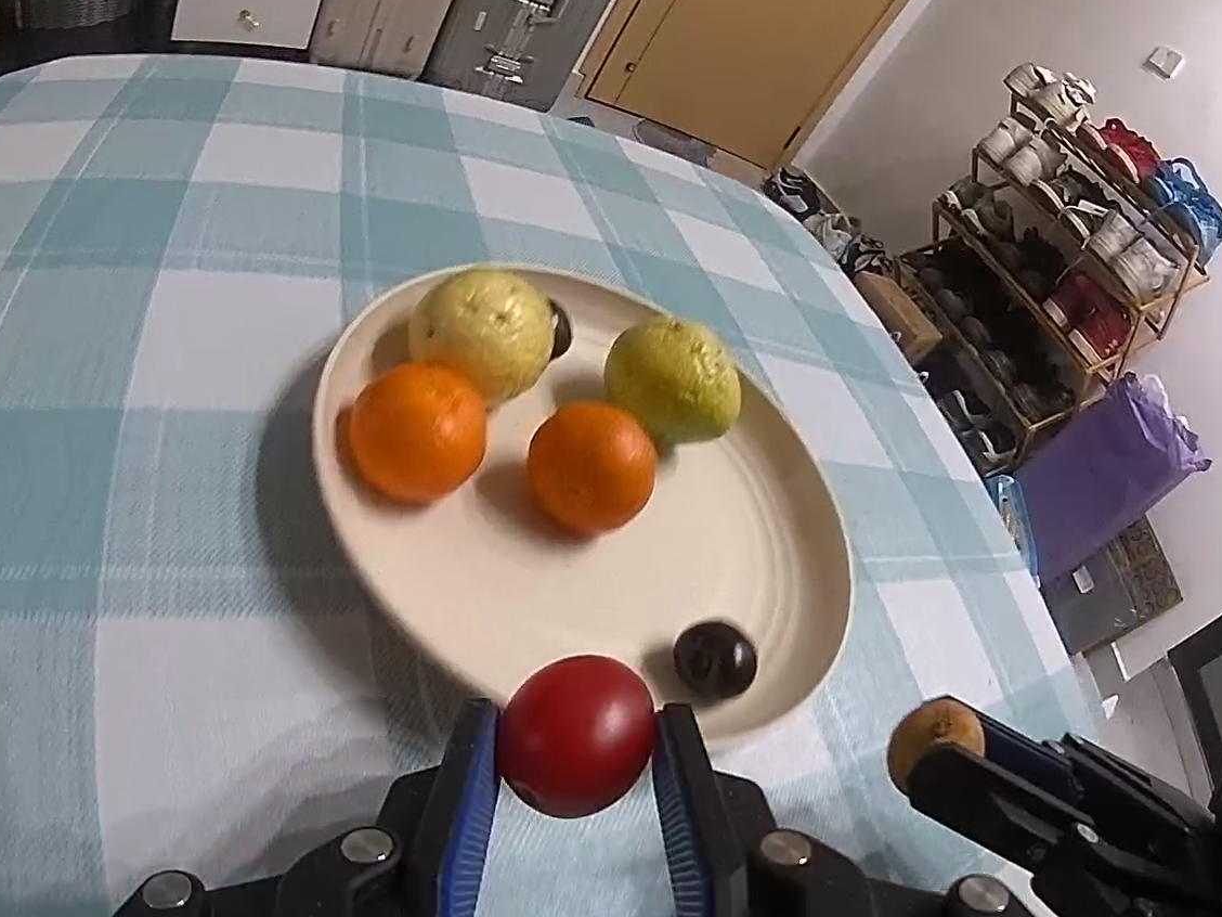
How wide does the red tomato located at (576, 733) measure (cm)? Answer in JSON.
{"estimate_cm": 3.4}

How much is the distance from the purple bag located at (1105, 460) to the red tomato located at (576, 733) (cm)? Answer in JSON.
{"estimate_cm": 171.6}

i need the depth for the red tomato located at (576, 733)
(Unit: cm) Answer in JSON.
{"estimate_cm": 12.0}

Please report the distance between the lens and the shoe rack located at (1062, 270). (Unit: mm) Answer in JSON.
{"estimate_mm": 1347}

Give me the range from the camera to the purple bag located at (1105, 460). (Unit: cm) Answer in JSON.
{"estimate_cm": 123.1}

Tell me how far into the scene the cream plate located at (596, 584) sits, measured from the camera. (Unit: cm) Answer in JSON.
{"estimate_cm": 23.3}

